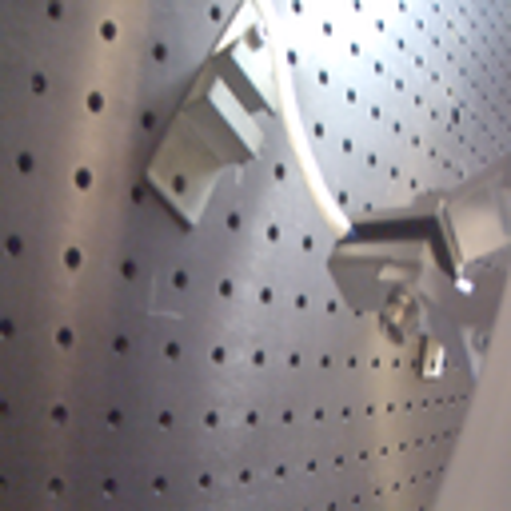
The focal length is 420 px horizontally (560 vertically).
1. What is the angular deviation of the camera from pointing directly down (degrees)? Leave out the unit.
36
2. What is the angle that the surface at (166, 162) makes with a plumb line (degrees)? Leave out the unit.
89
